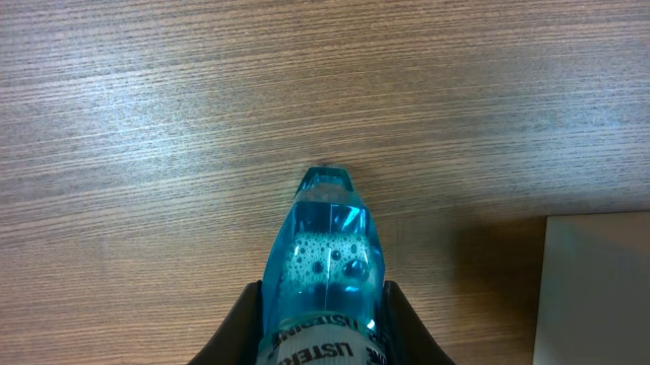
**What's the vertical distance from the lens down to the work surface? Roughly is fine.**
21 cm

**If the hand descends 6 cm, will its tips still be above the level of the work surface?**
yes

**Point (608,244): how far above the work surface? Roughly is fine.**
5 cm

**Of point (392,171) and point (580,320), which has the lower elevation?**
point (392,171)

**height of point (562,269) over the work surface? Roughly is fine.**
2 cm

